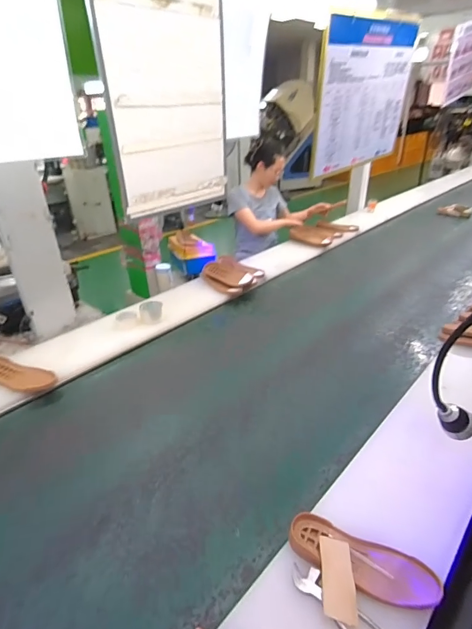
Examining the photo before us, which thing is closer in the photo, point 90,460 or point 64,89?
point 64,89

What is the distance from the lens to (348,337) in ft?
4.96

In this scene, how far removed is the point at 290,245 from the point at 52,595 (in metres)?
2.04

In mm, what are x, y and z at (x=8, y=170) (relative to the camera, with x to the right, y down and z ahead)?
(-706, -445, 1157)

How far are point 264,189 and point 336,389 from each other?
1.63 metres

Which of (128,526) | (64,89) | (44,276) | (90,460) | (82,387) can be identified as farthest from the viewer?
(44,276)

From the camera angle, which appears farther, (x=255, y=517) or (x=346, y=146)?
(x=346, y=146)

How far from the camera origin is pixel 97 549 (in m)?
0.76

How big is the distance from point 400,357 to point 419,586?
2.758 ft

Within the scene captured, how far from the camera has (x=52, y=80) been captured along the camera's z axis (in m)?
0.62

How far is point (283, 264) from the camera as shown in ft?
7.45

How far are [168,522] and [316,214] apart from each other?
2.28 meters

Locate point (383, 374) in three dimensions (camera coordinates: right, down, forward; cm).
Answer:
(50.5, 20.7, 126.6)

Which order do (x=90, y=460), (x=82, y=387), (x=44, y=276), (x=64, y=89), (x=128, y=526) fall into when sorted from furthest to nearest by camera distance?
(x=44, y=276), (x=82, y=387), (x=90, y=460), (x=128, y=526), (x=64, y=89)

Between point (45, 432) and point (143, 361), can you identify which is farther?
point (143, 361)

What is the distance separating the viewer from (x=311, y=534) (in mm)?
707

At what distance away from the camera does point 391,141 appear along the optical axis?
5.247ft

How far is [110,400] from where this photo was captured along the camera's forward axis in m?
1.18

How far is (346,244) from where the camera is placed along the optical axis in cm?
258.2

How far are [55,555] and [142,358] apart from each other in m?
0.69

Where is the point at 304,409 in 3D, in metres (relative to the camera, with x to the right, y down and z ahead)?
(0.213, 0.293, 1.134)

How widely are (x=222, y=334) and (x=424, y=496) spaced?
0.86m

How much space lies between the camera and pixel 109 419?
111.6 cm
